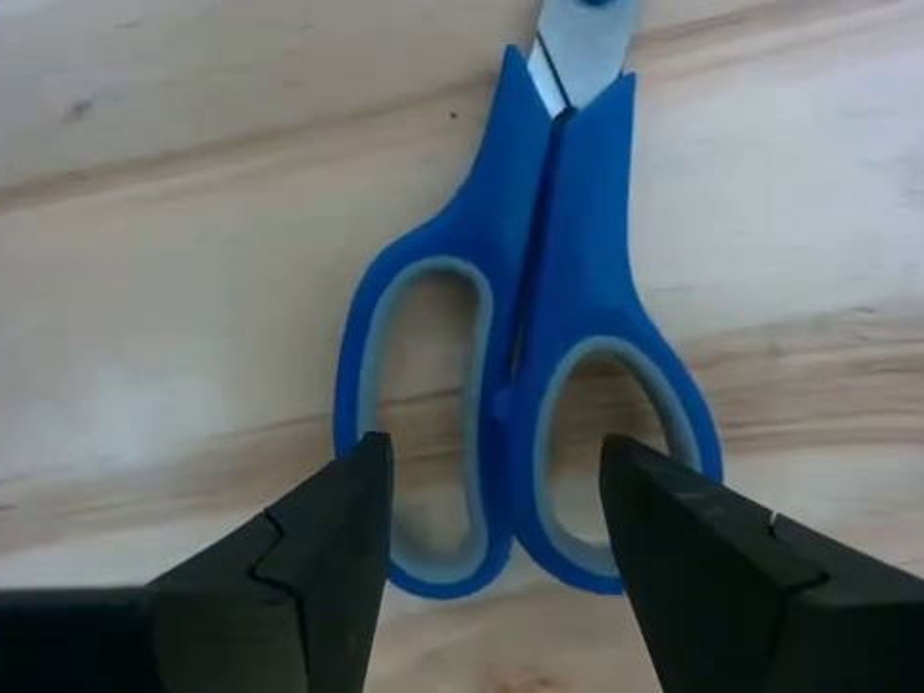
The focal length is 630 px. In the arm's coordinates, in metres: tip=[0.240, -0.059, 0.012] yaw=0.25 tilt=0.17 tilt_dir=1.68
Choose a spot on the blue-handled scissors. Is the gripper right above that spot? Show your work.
Blue-handled scissors: at (518, 366)
Going straight down, the gripper lands at: (498, 454)
Offset right in the picture ≈ 0.004 m
Offset up in the picture ≈ 0.016 m
Picture right, in the arm's axes = (cos(yaw), sin(yaw)) = (cos(0.25), sin(0.25)) = (0.969, 0.247)
Picture up, in the arm's axes = (-sin(yaw), cos(yaw)) = (-0.247, 0.969)
Move = offset right × picture right + offset up × picture up = 0.004 × (0.969, 0.247) + 0.016 × (-0.247, 0.969) = (0.000, 0.016) m
Goal = tip + move = (0.240, -0.059) + (0.000, 0.016) = (0.240, -0.043) m
Distance to move = √(0.000² + 0.016²) = 0.016 m
Lined up (within 0.02 m)? 0.016 < 0.02, so yes
